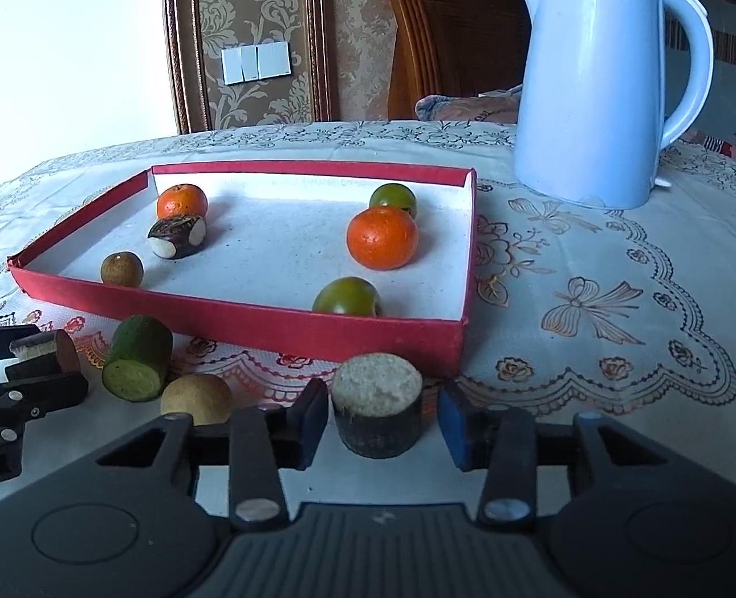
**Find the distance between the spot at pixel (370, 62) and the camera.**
Roughly 1123 mm from the viewpoint.

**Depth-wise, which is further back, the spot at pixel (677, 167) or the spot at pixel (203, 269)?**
The more distant is the spot at pixel (677, 167).

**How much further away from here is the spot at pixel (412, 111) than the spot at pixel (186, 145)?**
My estimate is 566 mm.

